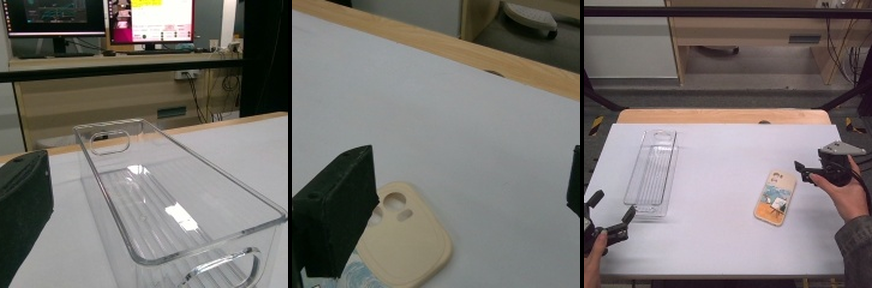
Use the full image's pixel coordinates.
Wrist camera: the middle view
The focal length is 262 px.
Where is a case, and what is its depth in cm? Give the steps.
Pixel: (405, 239)
Opposite edges: (367, 265), (431, 211)
Span in pixels = √((431 − 367)² + (265 − 211)²) = 84 px
Actual span ≈ 6.2 cm
Depth = focal length × actual span ÷ span in pixels = 262 × 6.2 ÷ 84 = 19.3 cm
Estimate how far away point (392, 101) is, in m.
0.309
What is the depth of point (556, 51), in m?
1.656
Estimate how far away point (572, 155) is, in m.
0.264
